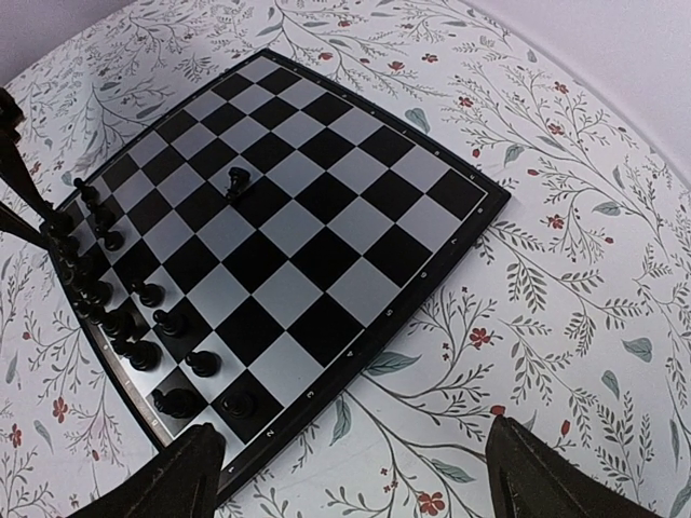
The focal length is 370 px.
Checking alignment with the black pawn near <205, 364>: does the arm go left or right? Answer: Should be left.
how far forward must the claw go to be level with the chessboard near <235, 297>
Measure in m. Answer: About 0.124 m, forward only.
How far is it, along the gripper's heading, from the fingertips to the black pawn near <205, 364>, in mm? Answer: About 86 mm, forward only.
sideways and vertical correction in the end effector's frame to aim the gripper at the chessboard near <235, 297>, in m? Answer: It's 0.069 m to the left and 0.028 m down in the gripper's frame.
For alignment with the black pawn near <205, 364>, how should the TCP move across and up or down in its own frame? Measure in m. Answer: The alignment correction needed for the black pawn near <205, 364> in the end effector's frame is 0.081 m to the left and 0.049 m down.
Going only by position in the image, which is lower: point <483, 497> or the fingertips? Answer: In the image, point <483, 497> appears lower than the fingertips.
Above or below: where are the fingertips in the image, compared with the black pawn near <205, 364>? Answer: In the image, the fingertips are below the black pawn near <205, 364>.
